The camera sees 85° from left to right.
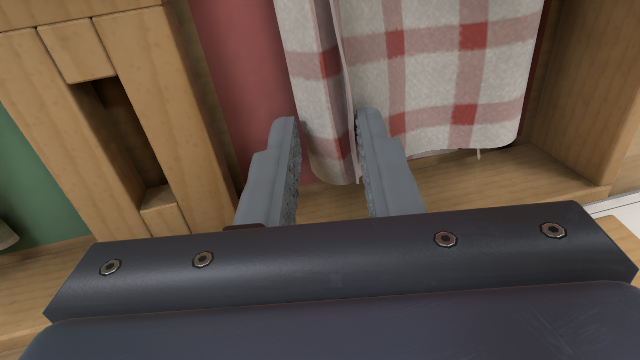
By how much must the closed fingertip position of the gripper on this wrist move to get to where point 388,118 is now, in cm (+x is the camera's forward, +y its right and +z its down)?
(1.5, 3.1, -0.9)

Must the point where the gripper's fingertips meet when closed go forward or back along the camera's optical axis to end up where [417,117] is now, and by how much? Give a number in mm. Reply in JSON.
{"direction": "forward", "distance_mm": 26}

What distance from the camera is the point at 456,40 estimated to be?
0.167 m

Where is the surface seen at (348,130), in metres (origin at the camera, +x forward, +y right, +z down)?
(0.163, 0.013, -0.023)

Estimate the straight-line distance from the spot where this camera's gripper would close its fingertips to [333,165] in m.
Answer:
0.016

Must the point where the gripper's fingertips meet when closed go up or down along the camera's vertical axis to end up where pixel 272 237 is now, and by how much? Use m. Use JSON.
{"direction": "down", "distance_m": 0.035}

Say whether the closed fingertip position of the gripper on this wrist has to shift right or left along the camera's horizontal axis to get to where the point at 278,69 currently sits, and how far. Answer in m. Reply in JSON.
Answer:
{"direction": "left", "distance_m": 0.023}

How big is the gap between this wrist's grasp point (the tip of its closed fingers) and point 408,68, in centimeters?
5.2

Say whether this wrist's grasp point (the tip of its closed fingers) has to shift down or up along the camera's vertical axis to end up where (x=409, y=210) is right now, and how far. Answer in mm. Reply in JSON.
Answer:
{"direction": "down", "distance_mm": 31}

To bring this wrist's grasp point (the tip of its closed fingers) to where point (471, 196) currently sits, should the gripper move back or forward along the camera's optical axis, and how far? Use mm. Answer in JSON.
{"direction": "forward", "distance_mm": 23}

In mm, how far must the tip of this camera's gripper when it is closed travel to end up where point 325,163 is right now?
15

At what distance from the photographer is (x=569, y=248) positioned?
6.5 centimetres

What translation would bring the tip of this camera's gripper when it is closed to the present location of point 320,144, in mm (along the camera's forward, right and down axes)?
(0, -3, 6)

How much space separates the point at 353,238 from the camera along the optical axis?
7.4 centimetres

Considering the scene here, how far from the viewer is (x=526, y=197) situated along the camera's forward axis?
17.9 centimetres

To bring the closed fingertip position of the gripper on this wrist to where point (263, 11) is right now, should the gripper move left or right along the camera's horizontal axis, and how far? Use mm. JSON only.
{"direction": "left", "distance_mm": 28}

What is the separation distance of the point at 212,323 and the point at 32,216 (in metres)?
0.174

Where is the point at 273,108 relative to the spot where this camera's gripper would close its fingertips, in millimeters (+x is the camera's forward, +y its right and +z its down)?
(11, -27, -13)

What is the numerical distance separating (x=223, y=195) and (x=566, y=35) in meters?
0.189

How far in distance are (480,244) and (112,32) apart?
13.6cm
